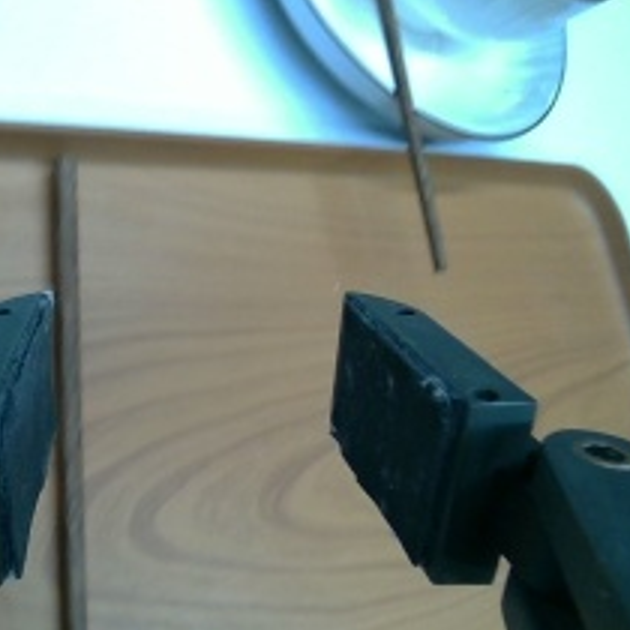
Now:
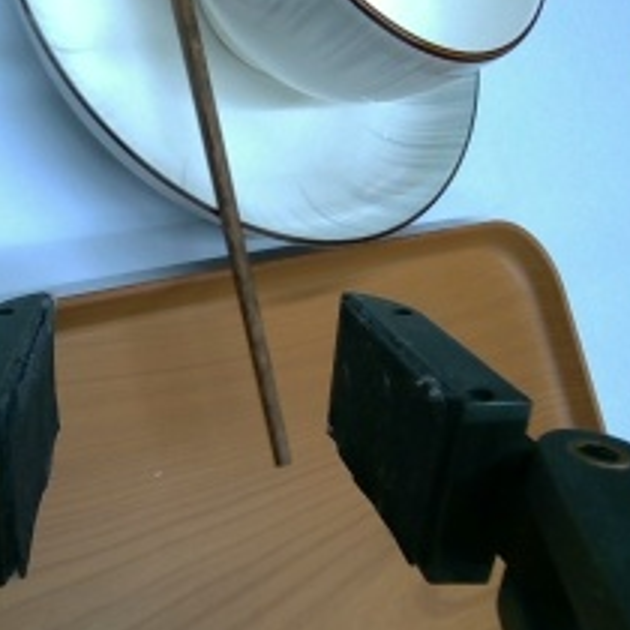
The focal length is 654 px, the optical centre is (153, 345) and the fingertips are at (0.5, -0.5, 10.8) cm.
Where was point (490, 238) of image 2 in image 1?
[568, 180]
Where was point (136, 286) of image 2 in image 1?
[324, 146]
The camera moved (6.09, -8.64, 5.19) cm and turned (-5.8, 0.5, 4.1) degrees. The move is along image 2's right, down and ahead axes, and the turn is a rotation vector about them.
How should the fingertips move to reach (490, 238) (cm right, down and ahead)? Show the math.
Same point in image 1: (568, 180)
Lens distortion: small
Without the rotation = (568, 180) rotated by (5.8, -0.5, -4.1) degrees = (558, 78)
Disparity in y = 78 − 238 = -160 px
Pixels from centre = 78 − 345 = -267 px
Depth = (focal length × move down − pixels from centre × move ahead) / disparity = (654 × (-8.64) − (-267) × 5.19) / (-160) = (-5650.56 − (-1385.73)) / (-160) = -4264.83 / (-160) = 26.7 cm
Right of the camera = (x − centre x) × depth / focal length = (490 − 153) × 26.7 / 654 = 13.8 cm
Down from the camera = (y − centre y) × depth / focal length = (238 − 345) × 26.7 / 654 = -4.4 cm
Offset = (right, down, depth) − fingertips = (13.8, -4.4, 26.7) − (0.5, -0.5, 10.8) = (13.3, -3.9, 15.9) cm
Would closing now pinch that exact spot? no
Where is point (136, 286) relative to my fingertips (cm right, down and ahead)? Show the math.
Same point in image 1: (324, 146)
Lens distortion: small
Without the rotation = (324, 146) rotated by (5.8, -0.5, -4.1) degrees = (307, 60)
Disparity in y = 60 − 286 = -226 px
Pixels from centre = 60 − 345 = -285 px
Depth = (focal length × move down − pixels from centre × move ahead) / disparity = (654 × (-8.64) − (-285) × 5.19) / (-226) = (-5650.56 − (-1479.15)) / (-226) = -4171.41 / (-226) = 18.5 cm
Right of the camera = (x − centre x) × depth / focal length = (136 − 153) × 18.5 / 654 = -0.5 cm
Down from the camera = (y − centre y) × depth / focal length = (286 − 345) × 18.5 / 654 = -1.7 cm
Offset = (right, down, depth) − fingertips = (-0.5, -1.7, 18.5) − (0.5, -0.5, 10.8) = (-1.0, -1.2, 7.7) cm
Would closing now pinch that exact spot? no
